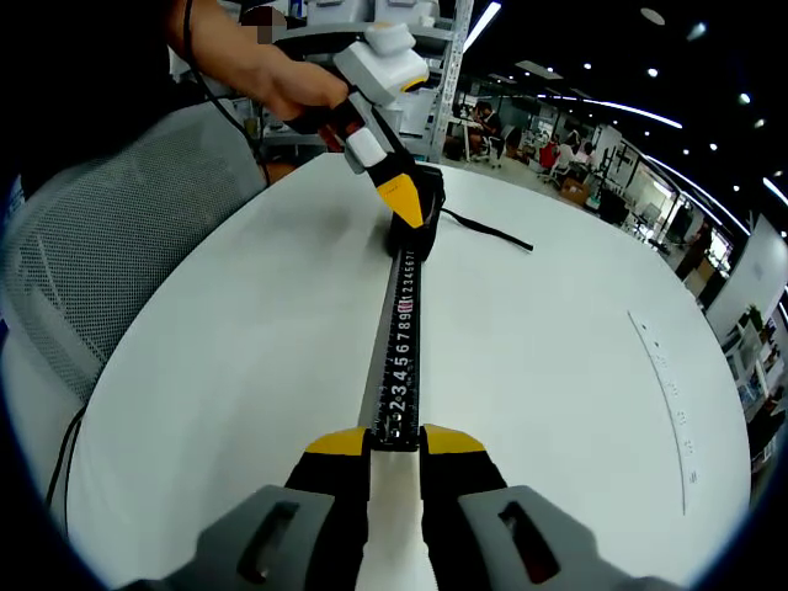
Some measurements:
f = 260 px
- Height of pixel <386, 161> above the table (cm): 9
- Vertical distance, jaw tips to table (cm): 2
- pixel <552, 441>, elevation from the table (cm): 0
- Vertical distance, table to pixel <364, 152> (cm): 10
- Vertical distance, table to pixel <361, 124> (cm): 12
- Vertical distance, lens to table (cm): 15
